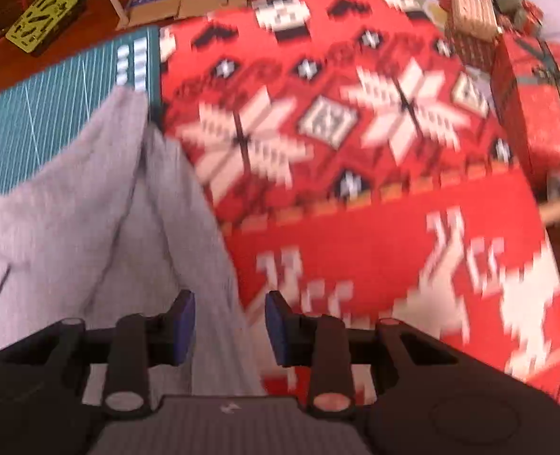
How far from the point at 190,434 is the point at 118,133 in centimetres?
23.5

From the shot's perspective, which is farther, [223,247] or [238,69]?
[238,69]

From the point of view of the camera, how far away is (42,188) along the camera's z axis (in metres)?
0.230

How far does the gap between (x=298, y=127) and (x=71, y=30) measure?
134.2 centimetres

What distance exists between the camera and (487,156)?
0.230 metres

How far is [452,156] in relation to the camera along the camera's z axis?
0.232 meters

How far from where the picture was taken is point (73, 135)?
264mm

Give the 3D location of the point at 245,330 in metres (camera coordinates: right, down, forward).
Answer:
(-0.020, 0.061, 0.205)

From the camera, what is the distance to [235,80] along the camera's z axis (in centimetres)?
26.6

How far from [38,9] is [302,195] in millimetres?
1561

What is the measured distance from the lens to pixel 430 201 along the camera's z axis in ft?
0.737

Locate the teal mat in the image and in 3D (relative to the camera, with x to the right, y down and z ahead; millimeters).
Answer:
[43, 116], at (-226, -108, 276)

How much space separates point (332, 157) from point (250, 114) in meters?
0.070

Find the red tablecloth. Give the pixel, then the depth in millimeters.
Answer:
(374,197), 229 millimeters

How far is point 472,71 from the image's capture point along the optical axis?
0.848 metres

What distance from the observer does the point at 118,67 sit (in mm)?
284

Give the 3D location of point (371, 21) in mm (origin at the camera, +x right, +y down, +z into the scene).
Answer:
(89, -183, 276)

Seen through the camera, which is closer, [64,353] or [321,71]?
[64,353]

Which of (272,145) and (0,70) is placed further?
(0,70)
